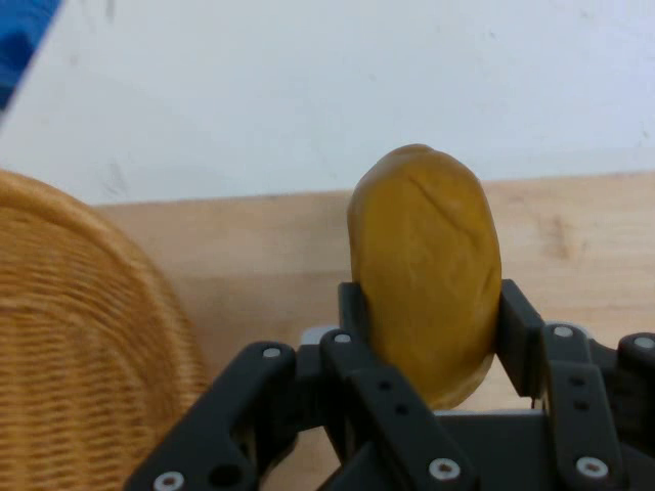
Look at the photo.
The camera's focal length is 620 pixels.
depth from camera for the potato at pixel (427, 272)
Maybe 18.1 centimetres.
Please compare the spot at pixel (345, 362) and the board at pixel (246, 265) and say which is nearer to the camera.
Should be the spot at pixel (345, 362).
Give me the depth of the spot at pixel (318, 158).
About 34.8 centimetres.
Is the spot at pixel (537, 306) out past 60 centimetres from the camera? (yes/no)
no
